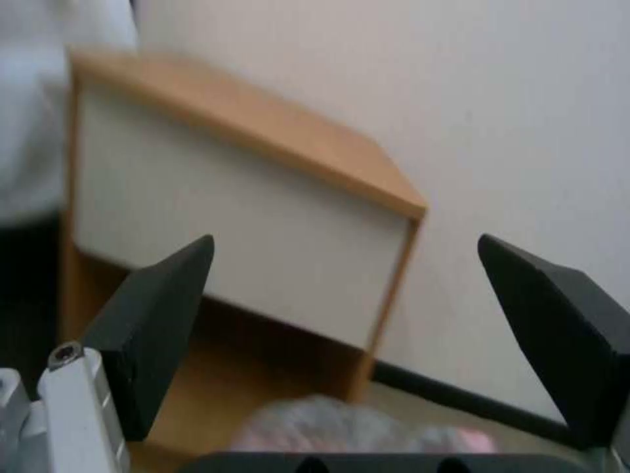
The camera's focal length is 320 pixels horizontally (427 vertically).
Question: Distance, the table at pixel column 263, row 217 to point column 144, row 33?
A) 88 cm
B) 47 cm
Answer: B

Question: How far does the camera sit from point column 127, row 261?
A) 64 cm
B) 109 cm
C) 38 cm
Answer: C

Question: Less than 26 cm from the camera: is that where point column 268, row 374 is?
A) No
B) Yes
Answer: A

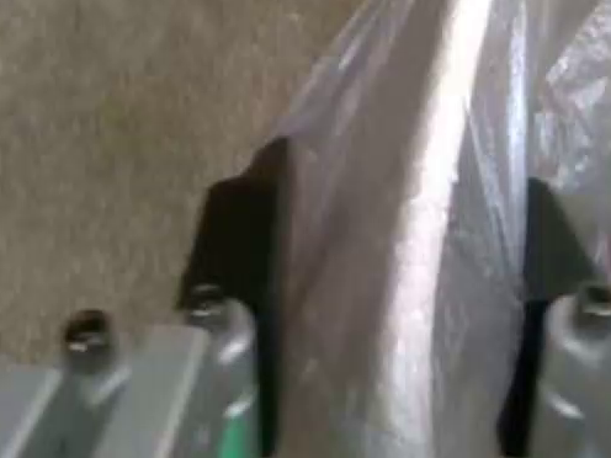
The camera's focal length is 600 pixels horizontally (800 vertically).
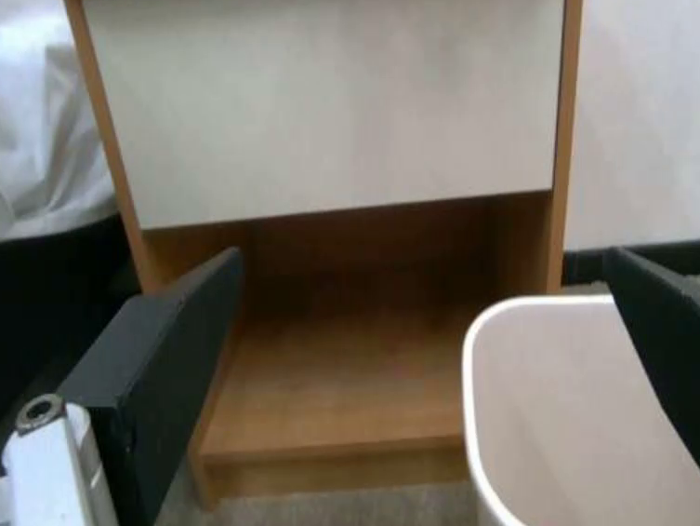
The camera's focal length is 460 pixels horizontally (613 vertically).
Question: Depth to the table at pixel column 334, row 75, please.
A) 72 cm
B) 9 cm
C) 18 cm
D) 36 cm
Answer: D

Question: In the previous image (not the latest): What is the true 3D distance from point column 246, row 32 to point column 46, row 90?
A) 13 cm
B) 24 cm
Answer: A

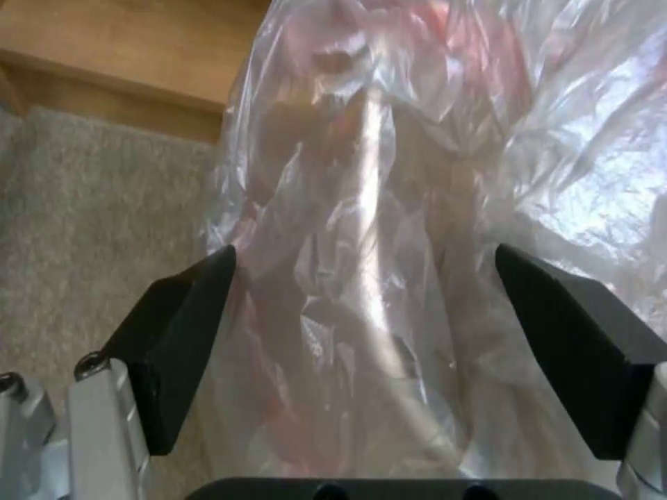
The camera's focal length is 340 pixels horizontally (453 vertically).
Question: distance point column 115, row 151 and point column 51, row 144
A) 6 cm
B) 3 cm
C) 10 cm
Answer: A

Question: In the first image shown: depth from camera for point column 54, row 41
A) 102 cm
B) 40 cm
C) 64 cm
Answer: B

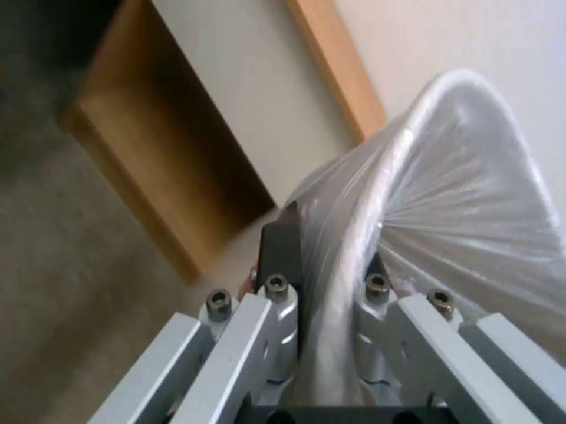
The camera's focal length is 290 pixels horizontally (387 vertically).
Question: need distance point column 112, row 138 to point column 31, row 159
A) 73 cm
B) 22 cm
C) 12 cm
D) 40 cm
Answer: C

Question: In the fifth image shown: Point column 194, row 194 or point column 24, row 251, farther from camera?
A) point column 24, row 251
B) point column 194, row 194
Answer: B

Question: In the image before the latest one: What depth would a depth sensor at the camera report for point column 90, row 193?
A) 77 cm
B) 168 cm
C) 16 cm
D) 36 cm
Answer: D

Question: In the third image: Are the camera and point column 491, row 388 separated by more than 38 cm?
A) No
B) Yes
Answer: A

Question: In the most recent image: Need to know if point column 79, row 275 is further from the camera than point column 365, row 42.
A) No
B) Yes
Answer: A

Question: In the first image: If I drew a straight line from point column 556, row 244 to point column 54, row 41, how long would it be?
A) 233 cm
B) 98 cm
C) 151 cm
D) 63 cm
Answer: B

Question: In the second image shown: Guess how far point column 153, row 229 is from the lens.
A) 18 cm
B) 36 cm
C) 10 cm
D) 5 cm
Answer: B

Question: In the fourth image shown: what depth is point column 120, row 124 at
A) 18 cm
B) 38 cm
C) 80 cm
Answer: B

